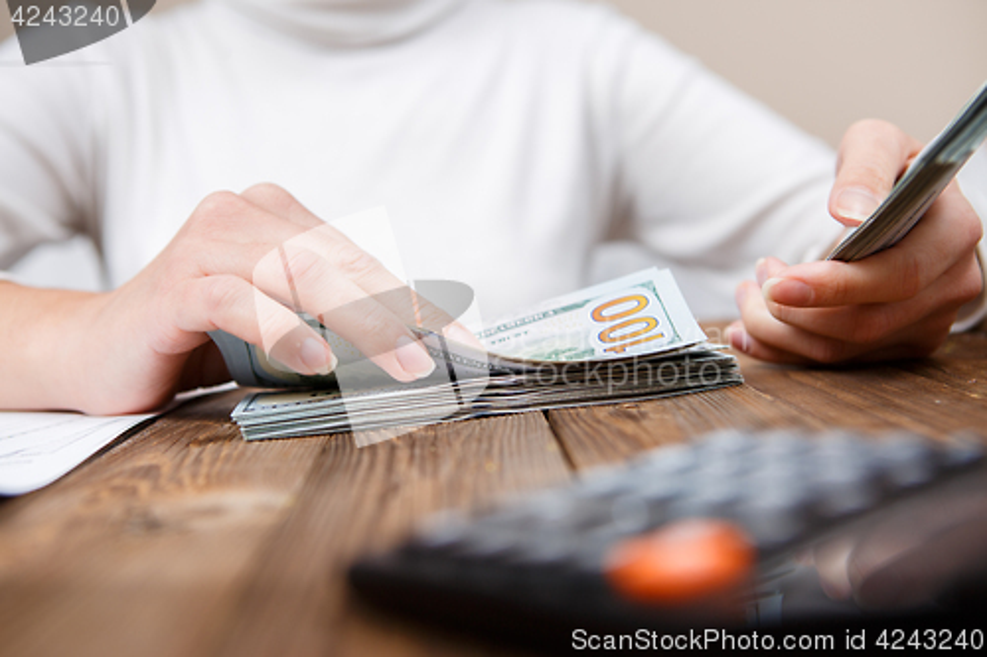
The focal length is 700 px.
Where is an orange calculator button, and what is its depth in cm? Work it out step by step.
Pixel: (682, 563)
Endpoints: (607, 575), (755, 551)
Size in pixels = √((755 − 607)² + (575 − 551)²) = 150 px
Actual size ≈ 2.2 cm
Distance from the camera = focal length × actual size / size in pixels = 700 × 2.2 / 150 = 10.3 cm
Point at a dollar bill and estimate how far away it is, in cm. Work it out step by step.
Pixel: (514, 367)
Endpoints: (233, 419), (723, 348)
Size in pixels = √((723 − 233)² + (419 − 348)²) = 495 px
Actual size ≈ 14.4 cm
Distance from the camera = focal length × actual size / size in pixels = 700 × 14.4 / 495 = 20.4 cm
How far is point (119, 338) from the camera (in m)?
0.21
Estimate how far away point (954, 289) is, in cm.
22.3
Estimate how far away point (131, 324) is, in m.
0.21
